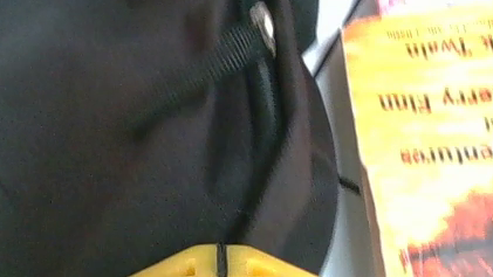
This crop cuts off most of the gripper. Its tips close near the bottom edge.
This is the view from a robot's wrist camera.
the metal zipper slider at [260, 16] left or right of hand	right
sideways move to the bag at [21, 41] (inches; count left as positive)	+3.7
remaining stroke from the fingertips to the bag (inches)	5.7
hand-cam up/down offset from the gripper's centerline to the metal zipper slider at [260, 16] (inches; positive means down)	-1.4
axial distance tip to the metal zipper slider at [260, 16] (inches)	2.4
